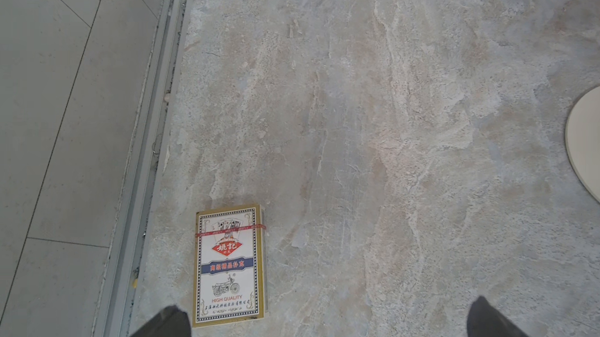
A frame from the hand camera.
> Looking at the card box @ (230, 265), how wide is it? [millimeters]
About 59 millimeters.
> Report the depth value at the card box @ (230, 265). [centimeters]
Close to 25.2 centimeters.
